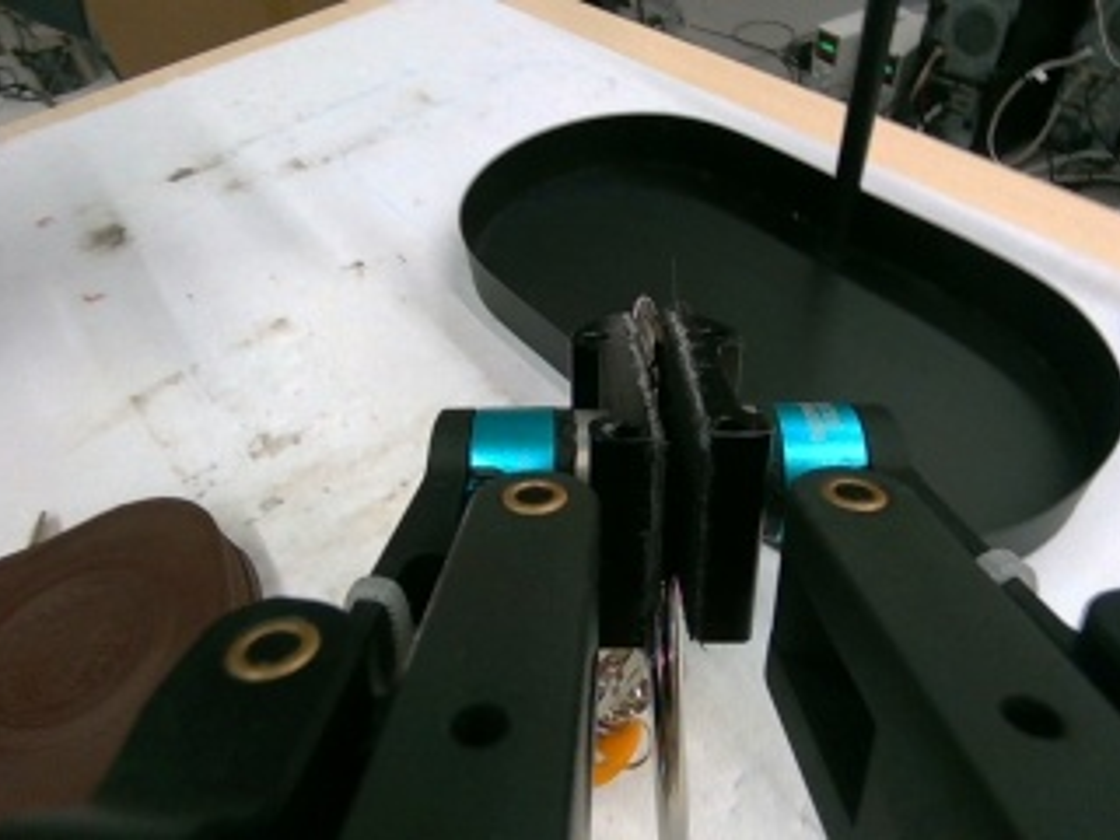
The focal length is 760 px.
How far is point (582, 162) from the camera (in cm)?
41.4
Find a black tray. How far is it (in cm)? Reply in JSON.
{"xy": [635, 204], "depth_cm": 39.9}
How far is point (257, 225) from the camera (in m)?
0.415
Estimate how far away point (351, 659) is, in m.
0.056
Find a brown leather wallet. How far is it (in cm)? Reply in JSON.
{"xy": [96, 603], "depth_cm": 23.4}
